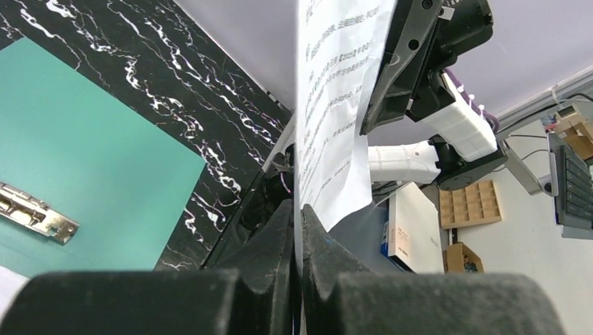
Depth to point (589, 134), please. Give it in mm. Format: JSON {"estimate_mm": 2851}
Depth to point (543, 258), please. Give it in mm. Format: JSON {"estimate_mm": 2357}
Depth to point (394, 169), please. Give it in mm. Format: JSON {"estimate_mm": 568}
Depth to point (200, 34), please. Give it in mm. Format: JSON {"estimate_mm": 751}
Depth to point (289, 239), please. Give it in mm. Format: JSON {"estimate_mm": 100}
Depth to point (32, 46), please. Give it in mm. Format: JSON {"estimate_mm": 493}
